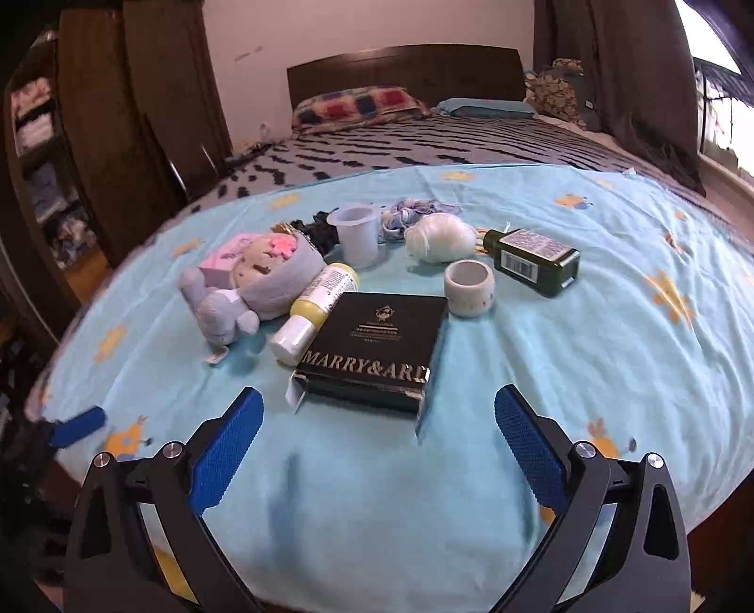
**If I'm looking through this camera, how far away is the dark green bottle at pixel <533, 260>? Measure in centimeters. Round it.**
Maybe 18 cm.

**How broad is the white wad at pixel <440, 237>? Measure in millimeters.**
40 mm or so.

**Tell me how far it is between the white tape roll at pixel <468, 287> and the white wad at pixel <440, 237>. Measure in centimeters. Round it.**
Estimated: 6 cm.

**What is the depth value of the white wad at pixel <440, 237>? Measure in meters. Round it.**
About 0.21 m from the camera.

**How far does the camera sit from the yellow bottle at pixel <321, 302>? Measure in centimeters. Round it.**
18 cm, roughly.

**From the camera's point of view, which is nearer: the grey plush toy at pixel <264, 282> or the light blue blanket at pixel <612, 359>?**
The light blue blanket is nearer.

